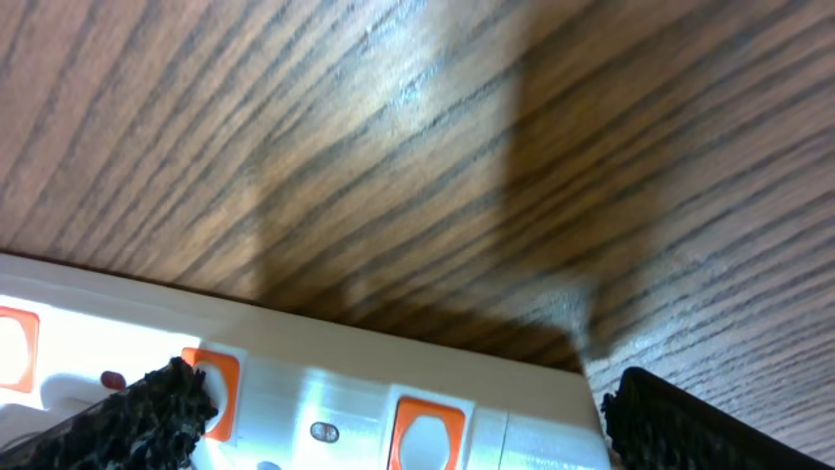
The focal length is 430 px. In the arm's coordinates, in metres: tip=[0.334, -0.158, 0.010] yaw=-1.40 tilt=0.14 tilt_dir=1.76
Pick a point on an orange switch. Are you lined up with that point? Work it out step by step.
Orange switch: pixel (427, 436)
Where the gripper would land: (413, 388)
Error right in the image ≈ 0.005 m
Error up in the image ≈ -0.008 m
Image right, in the arm's axes = (cos(yaw), sin(yaw)) = (cos(-1.40), sin(-1.40)) = (0.170, -0.985)
Image up, in the arm's axes = (-sin(yaw), cos(yaw)) = (0.985, 0.170)
Move = error right · image right + error up · image up = 0.005 · (0.170, -0.985) + (-0.008) · (0.985, 0.170) = (-0.007, -0.006) m
Goal = tip + move = (0.334, -0.158) + (-0.007, -0.006) = (0.327, -0.164) m
Distance to move = √((-0.007)² + (-0.006)²) = 0.009 m
Lined up (within 0.02 m)? 0.009 < 0.02, so yes
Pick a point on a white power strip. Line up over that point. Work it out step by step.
White power strip: pixel (341, 397)
Where the gripper would land: (413, 388)
Error right in the image ≈ -0.015 m
Error up in the image ≈ -0.001 m
Image right, in the arm's axes = (cos(yaw), sin(yaw)) = (cos(-1.40), sin(-1.40)) = (0.170, -0.985)
Image up, in the arm's axes = (-sin(yaw), cos(yaw)) = (0.985, 0.170)
Move = error right · image right + error up · image up = -0.015 · (0.170, -0.985) + (-0.001) · (0.985, 0.170) = (-0.004, 0.015) m
Goal = tip + move = (0.334, -0.158) + (-0.004, 0.015) = (0.330, -0.143) m
Distance to move = √((-0.004)² + 0.015²) = 0.016 m
Lined up before the move (within 0.02 m)? 0.016 < 0.02, so yes
